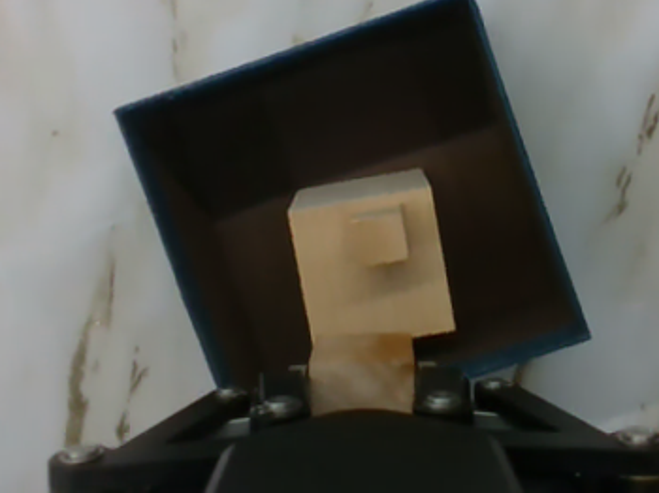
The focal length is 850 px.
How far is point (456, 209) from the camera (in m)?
0.398
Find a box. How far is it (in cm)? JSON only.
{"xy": [377, 100], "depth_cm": 39.4}
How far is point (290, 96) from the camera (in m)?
0.394
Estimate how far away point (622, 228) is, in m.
0.401
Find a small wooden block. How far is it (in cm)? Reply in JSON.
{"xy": [377, 241], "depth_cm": 32.0}
